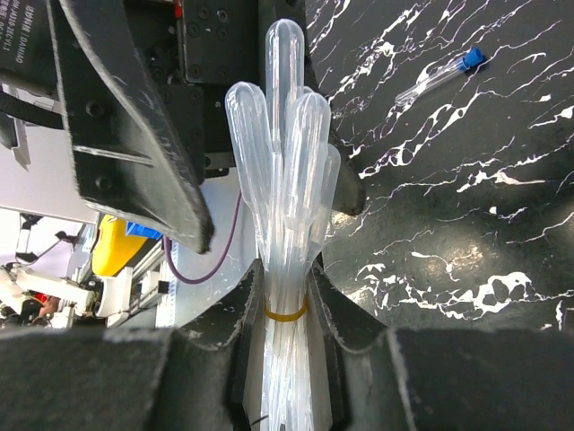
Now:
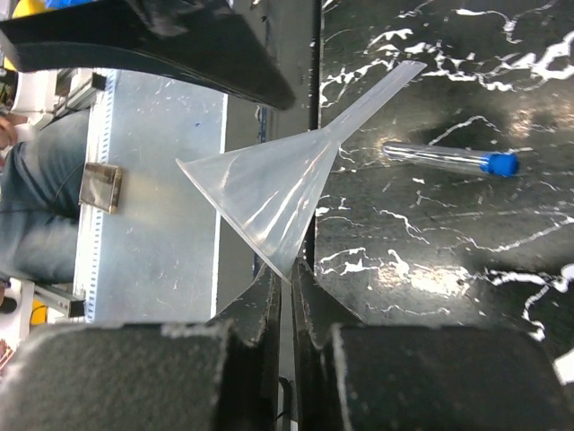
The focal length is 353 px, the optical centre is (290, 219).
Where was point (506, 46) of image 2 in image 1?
[451, 283]
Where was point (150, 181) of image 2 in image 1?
hidden
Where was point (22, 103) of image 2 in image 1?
[105, 308]
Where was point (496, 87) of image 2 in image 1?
[453, 315]
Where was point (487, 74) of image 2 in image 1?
[444, 304]
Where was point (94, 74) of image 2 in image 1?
[160, 282]
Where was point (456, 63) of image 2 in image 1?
[421, 293]
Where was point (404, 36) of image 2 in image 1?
[380, 269]
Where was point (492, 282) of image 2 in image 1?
out of view
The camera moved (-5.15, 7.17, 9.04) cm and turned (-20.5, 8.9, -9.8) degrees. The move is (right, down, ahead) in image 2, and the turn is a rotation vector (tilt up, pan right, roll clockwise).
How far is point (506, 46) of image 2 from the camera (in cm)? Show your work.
In image 1: (451, 283)
Lens distortion: small
With the camera's turn undone = (451, 283) rotated by (20.5, -8.9, 9.8) degrees = (385, 176)
Shift in y = 176 - 46 = 130 px
Pixels from centre = 176 - 219 = -43 px
Depth = (focal length · move down - pixels from centre · move ahead) / shift = (353 · 7.17 - (-43) · 9.04) / 130 = (2531.01 - (-388.72)) / 130 = 2919.73 / 130 = 22.5 cm
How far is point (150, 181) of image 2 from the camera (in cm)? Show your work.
In image 1: hidden, so can't triangulate
Estimated depth ≈ 50.8 cm
